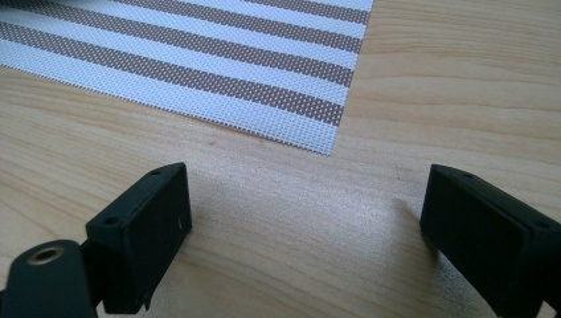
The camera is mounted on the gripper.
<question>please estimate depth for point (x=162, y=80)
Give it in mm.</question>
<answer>132 millimetres.</answer>
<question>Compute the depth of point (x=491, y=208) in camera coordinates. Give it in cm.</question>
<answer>6.2 centimetres.</answer>
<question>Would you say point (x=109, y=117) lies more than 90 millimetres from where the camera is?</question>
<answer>Yes.</answer>
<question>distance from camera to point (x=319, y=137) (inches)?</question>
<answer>4.6 inches.</answer>
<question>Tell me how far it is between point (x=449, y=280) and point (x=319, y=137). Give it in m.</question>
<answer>0.067 metres.</answer>
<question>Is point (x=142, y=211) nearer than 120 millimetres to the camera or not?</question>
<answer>Yes.</answer>
